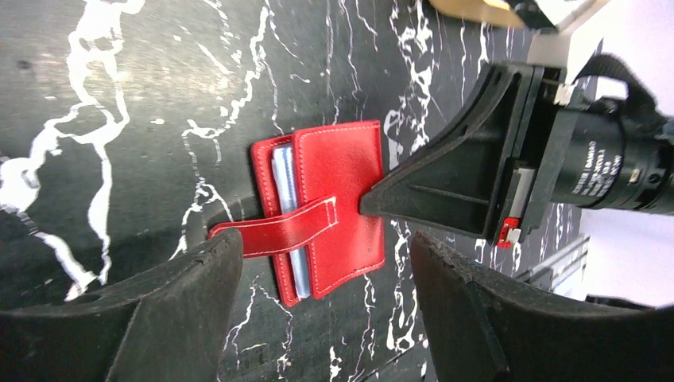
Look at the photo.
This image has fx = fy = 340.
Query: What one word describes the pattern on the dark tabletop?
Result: Marbled
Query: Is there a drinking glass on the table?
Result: No, none in view.
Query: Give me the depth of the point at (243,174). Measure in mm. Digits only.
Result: 189
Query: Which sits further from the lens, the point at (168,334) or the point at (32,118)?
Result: point at (32,118)
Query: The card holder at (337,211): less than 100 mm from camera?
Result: No
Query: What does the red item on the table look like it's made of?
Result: It looks like it's made of leather or imitation leather.
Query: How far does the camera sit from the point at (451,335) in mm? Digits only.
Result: 98
